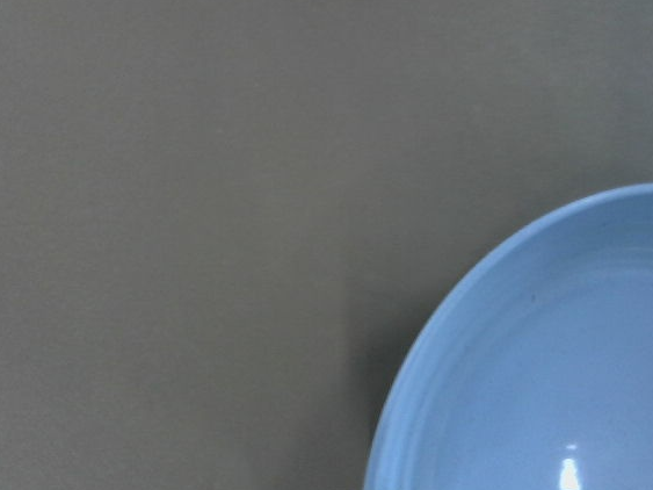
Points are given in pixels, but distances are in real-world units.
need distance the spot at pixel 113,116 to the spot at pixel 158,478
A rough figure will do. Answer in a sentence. A string stretched from the spot at pixel 113,116 to the spot at pixel 158,478 would measure 4in.
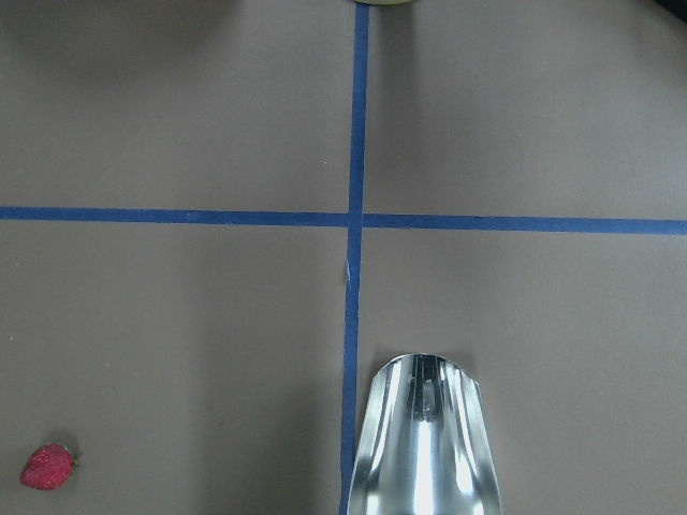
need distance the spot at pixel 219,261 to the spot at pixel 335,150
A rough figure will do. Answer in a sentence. A string stretched from the spot at pixel 219,261 to the spot at pixel 335,150 would measure 5in.
